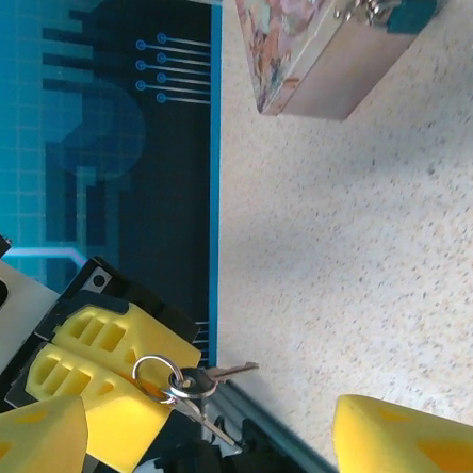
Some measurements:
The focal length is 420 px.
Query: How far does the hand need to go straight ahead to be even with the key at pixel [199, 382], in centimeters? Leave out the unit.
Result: 3.3
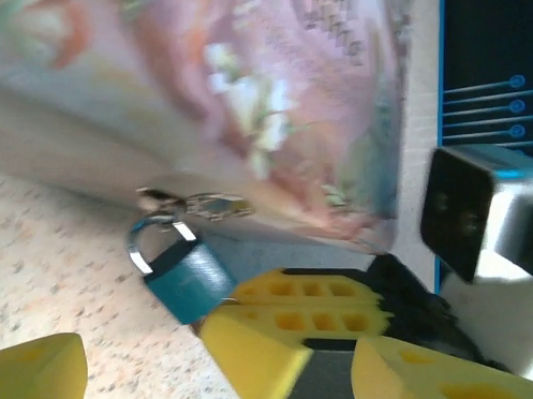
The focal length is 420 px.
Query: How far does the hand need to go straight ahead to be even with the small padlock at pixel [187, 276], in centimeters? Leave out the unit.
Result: 4.1
